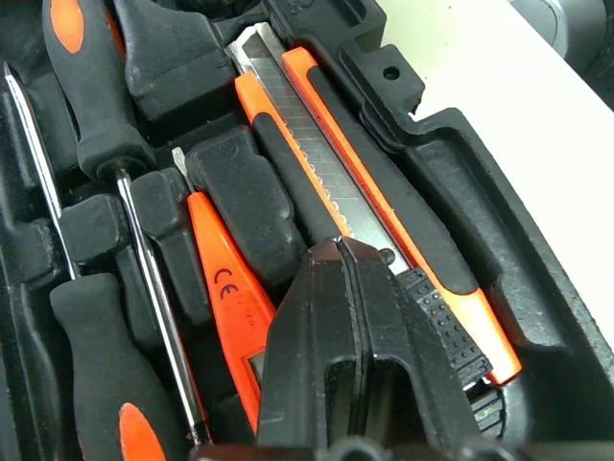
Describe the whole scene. An open black molded case holds several hand tools with black and orange handles, including screwdrivers and a utility knife. A black gripper reaches in from the bottom of the view, over the knife. A pale surface is visible at the upper right, beside the case.
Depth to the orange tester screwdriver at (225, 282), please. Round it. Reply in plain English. Maybe 4 inches.
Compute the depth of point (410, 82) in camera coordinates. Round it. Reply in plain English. That's 4 inches.
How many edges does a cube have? Twelve
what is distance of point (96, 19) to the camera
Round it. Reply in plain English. Its depth is about 5 inches.
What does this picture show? It shows a black gripper over a utility knife in a molded tool case that also holds screwdrivers.
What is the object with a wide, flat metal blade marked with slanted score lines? A utility knife
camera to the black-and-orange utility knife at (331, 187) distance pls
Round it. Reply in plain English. Roughly 4 inches from the viewpoint.
